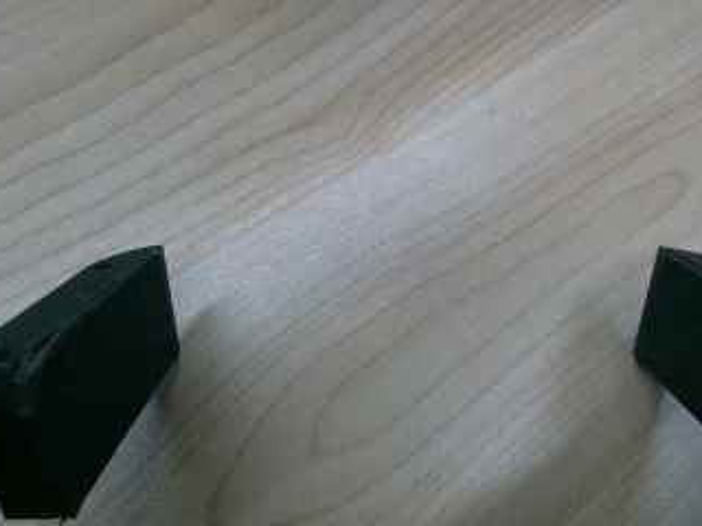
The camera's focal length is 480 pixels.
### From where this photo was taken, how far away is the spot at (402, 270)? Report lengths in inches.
4.0 inches

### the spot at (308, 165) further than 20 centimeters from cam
no

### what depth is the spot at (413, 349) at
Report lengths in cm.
9.5 centimeters

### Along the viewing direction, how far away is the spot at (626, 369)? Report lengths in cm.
9.2 centimeters

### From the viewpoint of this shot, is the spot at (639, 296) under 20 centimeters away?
yes

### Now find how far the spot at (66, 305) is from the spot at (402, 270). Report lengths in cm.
6.2 centimeters

